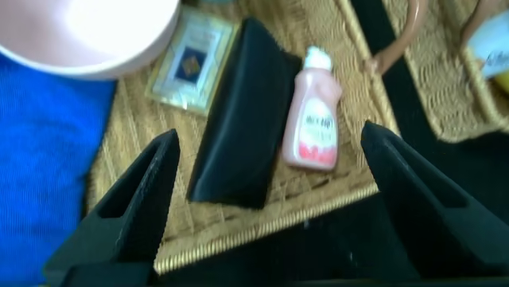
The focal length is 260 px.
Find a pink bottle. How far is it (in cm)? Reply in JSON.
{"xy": [310, 139], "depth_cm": 23.8}
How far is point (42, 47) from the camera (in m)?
0.209
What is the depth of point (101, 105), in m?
0.238
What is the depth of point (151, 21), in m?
0.229
